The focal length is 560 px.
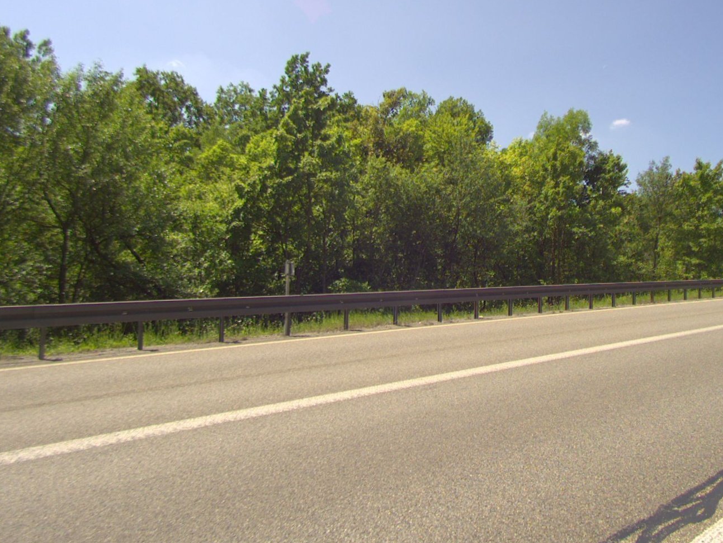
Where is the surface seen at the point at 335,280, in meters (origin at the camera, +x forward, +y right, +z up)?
(24.94, -1.11, -0.35)

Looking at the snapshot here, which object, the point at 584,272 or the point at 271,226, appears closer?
the point at 271,226

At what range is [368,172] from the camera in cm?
2288

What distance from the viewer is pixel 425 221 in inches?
865

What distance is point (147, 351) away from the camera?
8847 mm

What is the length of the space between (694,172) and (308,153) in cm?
3535

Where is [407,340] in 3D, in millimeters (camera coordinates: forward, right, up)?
(9711, 827, -1159)

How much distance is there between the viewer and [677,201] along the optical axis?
3620cm

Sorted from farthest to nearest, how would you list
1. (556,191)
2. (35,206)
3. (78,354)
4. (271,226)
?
(556,191)
(271,226)
(35,206)
(78,354)

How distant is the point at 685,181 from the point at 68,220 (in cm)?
3532

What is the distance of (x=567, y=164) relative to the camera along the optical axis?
1086 inches

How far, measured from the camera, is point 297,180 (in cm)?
1983

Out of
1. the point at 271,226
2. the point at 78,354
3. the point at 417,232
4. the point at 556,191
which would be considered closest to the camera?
the point at 78,354

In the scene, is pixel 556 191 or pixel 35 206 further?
pixel 556 191

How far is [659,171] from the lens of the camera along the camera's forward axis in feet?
120

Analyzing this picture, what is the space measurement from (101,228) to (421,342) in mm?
9420

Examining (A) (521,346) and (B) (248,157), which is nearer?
(A) (521,346)

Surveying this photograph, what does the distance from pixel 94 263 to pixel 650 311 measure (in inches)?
628

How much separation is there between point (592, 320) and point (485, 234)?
9.45 meters

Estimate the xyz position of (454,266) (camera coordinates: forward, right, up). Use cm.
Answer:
(2227, 380, 19)

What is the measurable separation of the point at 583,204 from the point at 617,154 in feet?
11.0

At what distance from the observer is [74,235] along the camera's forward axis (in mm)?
17455

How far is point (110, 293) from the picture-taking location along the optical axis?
17.1 m
